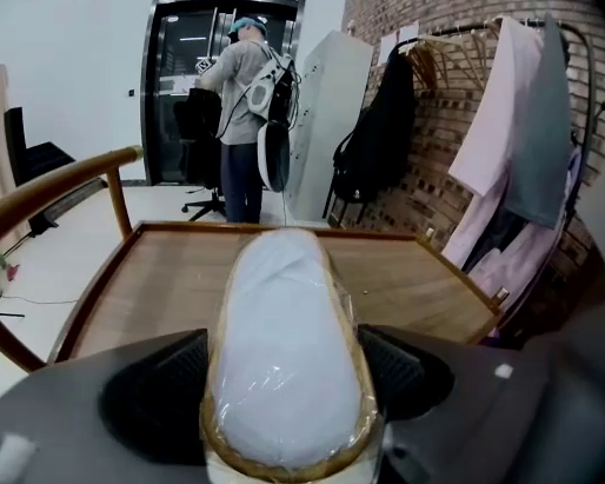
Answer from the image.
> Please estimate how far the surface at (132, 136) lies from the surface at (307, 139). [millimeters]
Roughly 2199 mm in a straight line.
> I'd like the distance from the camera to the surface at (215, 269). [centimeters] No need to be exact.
I'd estimate 22 cm.
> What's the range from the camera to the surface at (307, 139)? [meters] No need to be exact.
About 1.53 m.
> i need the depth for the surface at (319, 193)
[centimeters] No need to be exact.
About 175 cm from the camera.
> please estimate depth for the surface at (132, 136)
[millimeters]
It's roughly 1449 mm from the lens.
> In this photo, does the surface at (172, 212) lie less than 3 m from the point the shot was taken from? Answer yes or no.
yes
